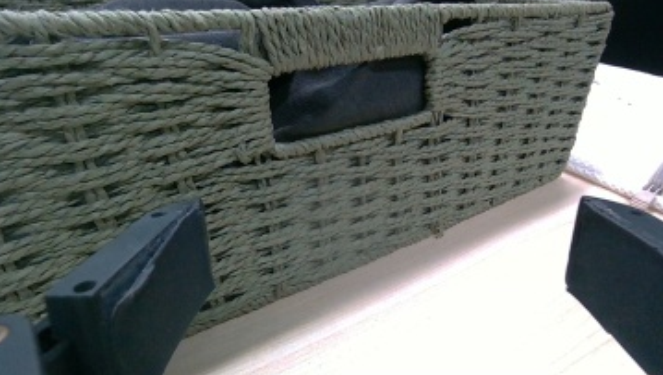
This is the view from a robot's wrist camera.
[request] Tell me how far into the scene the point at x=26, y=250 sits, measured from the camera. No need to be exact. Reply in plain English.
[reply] The distance between the camera and the point at x=26, y=250 comes out to 0.13m.
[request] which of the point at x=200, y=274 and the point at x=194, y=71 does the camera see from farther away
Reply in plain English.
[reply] Ranking the point at x=200, y=274 and the point at x=194, y=71 by depth, the farther comes out as the point at x=194, y=71.
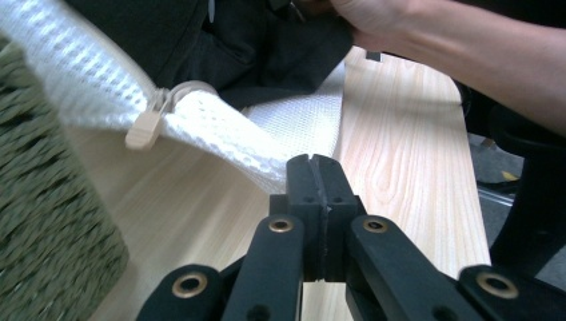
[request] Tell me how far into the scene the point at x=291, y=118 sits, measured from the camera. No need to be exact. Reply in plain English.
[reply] The distance between the camera and the point at x=291, y=118 comes out to 0.24m.
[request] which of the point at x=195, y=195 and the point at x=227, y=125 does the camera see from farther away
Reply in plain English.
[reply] Ranking the point at x=195, y=195 and the point at x=227, y=125 by depth, the farther comes out as the point at x=195, y=195.
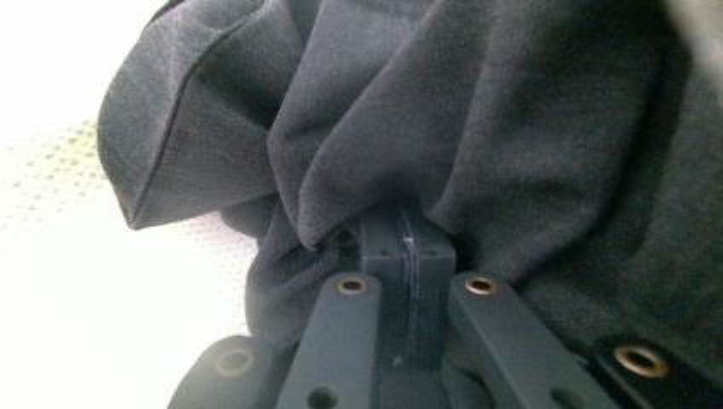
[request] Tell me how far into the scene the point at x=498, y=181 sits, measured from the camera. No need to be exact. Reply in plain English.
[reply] The distance between the camera and the point at x=498, y=181 comes out to 0.08m.
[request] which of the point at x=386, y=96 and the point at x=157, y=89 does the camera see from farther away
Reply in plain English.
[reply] Ranking the point at x=386, y=96 and the point at x=157, y=89 by depth, the farther comes out as the point at x=157, y=89.
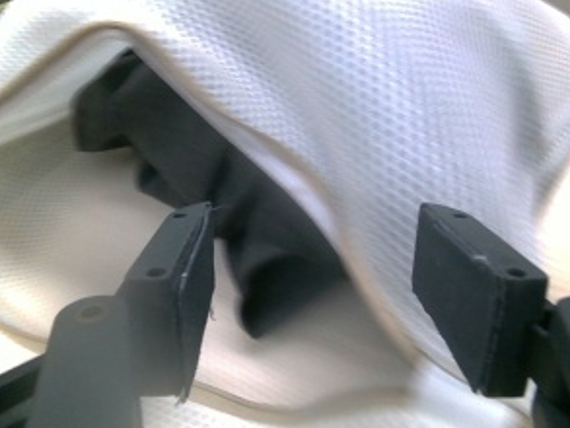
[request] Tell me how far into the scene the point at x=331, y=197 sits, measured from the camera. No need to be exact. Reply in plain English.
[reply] The distance between the camera and the point at x=331, y=197 comes out to 0.13m.
